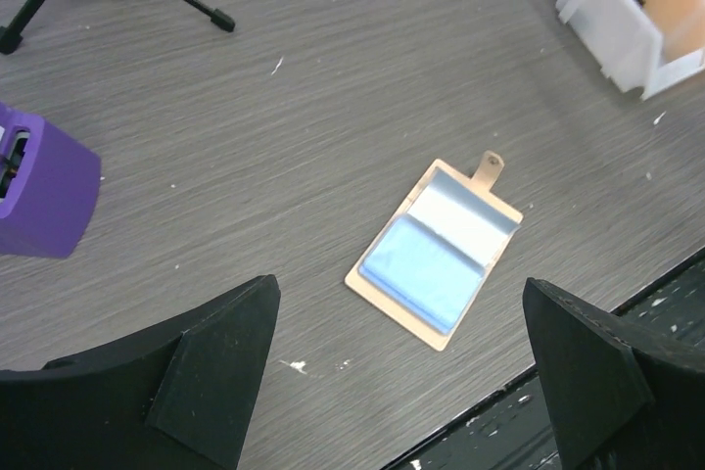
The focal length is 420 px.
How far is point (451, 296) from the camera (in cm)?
36.9
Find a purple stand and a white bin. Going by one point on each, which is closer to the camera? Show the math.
Purple stand: at (42, 212), depth ~ 29.5 cm
White bin: at (650, 43), depth ~ 44.7 cm
Depths: 29.5 < 44.7
Answer: purple stand
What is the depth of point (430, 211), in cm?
39.3
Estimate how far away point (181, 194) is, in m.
0.363
